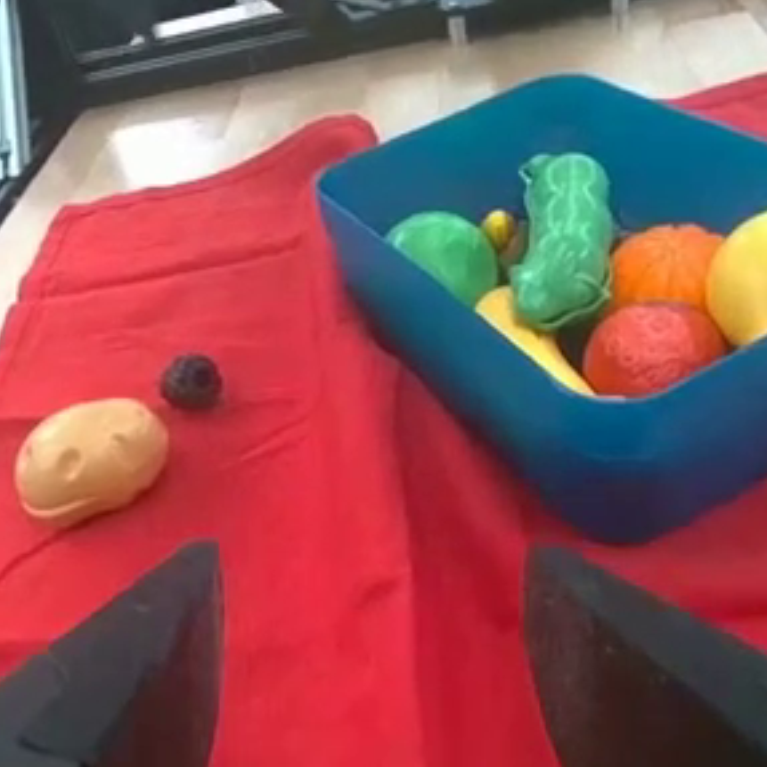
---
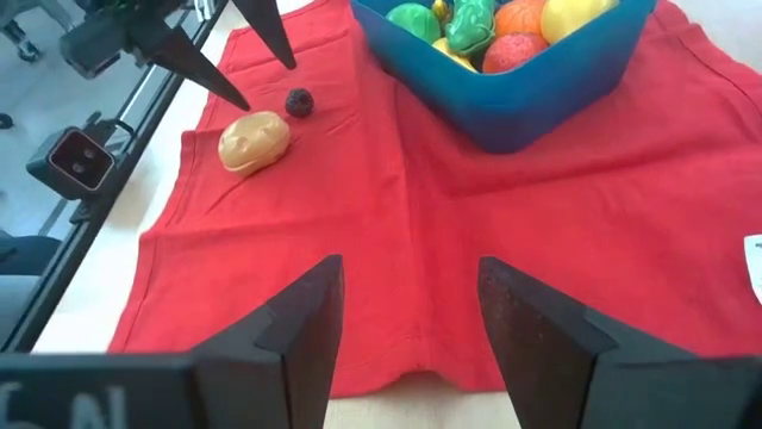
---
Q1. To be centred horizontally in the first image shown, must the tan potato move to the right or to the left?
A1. right

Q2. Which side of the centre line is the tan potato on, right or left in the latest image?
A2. left

